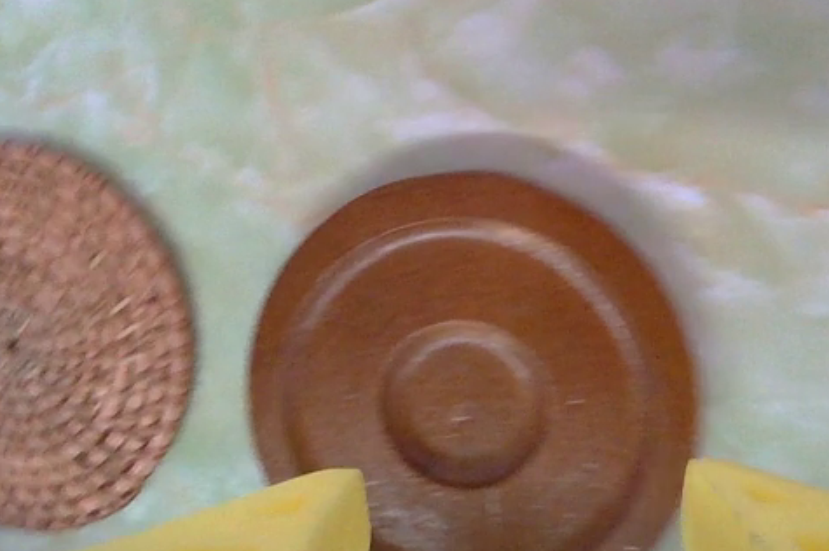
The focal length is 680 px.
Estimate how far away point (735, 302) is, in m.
0.158
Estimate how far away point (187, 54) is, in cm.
17.3
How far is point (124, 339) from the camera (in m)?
0.178
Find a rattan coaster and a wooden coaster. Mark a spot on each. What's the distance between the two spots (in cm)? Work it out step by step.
Rattan coaster: at (72, 332), depth ≈ 18.0 cm
Wooden coaster: at (466, 346), depth ≈ 16.2 cm
Offset in the image plane ≈ 10.7 cm
Depth offset = 18.0 - 16.2 = 1.8 cm
Total distance = sqrt(offset in the image plane^2 + depth offset^2) = sqrt(10.7^2 + 1.8^2) = 10.9 cm
